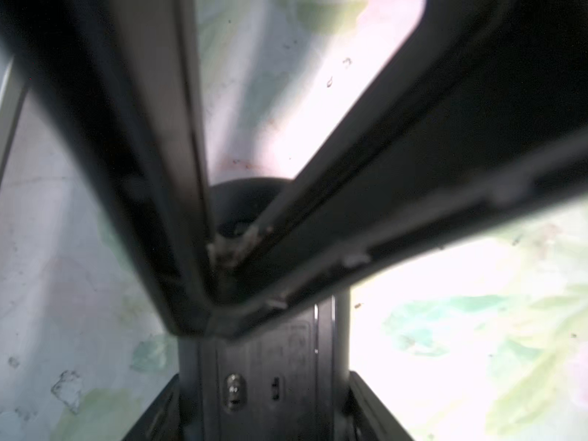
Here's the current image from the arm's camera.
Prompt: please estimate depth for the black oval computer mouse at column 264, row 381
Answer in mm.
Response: 66 millimetres.

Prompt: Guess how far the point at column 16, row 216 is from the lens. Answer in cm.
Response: 8.2 centimetres.

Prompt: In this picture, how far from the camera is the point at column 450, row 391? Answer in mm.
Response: 100 millimetres.

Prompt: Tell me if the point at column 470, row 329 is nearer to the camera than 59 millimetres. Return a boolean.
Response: False

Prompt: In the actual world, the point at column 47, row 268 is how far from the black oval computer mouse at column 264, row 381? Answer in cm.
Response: 9.3 centimetres.

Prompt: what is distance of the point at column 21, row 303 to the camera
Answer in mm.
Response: 84 millimetres.

